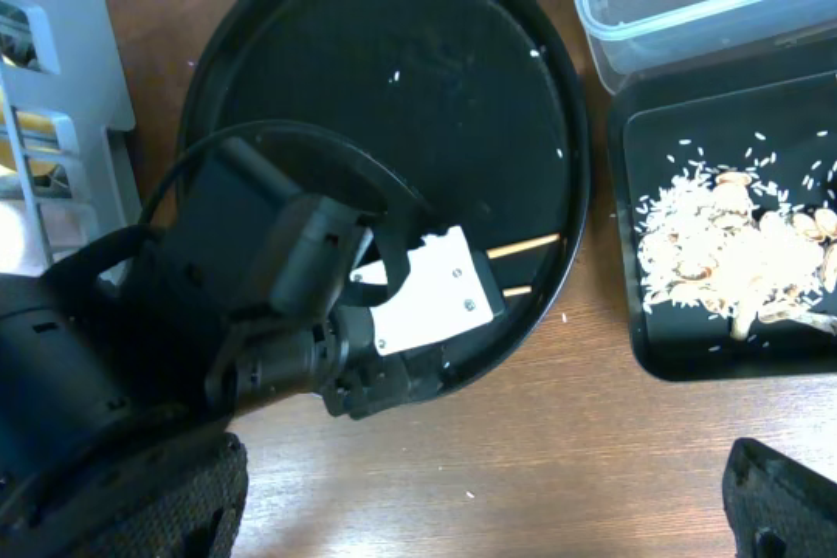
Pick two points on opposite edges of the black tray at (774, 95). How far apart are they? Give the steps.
True size ≈ 19.8 cm
Edges: (794, 49), (812, 373)
Size in the image = √((812 − 794)² + (373 − 49)²) = 324 px
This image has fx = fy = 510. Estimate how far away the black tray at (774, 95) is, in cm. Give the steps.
Depth = focal length × true size / size in the image = 510 × 19.8 / 324 = 31.2 cm
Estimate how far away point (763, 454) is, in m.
0.083
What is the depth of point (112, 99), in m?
0.465
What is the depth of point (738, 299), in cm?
32.7
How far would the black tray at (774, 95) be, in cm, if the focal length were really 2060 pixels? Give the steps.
Depth = focal length × true size / size in the image = 2060 × 19.8 / 324 = 125.9 cm
